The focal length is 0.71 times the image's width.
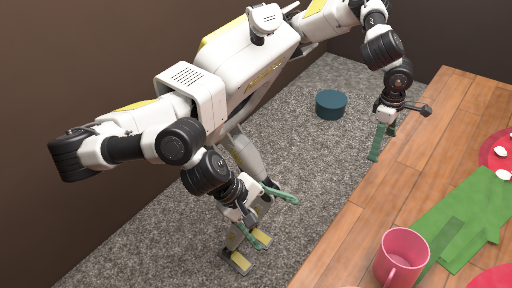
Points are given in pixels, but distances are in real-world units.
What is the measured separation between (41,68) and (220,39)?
86.6 centimetres

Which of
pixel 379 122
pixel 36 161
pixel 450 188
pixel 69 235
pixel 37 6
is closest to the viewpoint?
pixel 379 122

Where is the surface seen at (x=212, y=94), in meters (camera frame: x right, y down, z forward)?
(-0.123, -0.140, 1.039)

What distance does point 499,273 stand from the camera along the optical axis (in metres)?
1.295

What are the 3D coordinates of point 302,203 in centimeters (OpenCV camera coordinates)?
(30.9, 39.6, 245.3)

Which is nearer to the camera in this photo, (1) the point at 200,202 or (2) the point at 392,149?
(2) the point at 392,149

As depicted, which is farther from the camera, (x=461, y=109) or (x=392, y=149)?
(x=461, y=109)

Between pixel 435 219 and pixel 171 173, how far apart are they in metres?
1.693

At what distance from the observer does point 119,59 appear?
1822 mm

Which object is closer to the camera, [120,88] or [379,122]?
[379,122]

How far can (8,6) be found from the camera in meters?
1.341

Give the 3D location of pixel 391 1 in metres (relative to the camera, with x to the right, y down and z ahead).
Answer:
(1.167, -1.227, 3.175)

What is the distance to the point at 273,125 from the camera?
9.958 feet

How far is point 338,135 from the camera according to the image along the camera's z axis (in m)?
2.931

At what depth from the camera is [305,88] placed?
11.172 ft

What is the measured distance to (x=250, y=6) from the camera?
1.122 m

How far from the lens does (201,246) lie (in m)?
2.235

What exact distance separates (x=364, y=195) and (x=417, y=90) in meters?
2.167

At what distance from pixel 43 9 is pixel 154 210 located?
1.395 m

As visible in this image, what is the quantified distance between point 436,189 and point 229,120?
931 millimetres

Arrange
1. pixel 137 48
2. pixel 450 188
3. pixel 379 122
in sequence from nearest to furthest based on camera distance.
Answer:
1. pixel 379 122
2. pixel 450 188
3. pixel 137 48

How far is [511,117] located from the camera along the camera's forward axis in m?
1.909

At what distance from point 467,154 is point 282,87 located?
190.7 cm
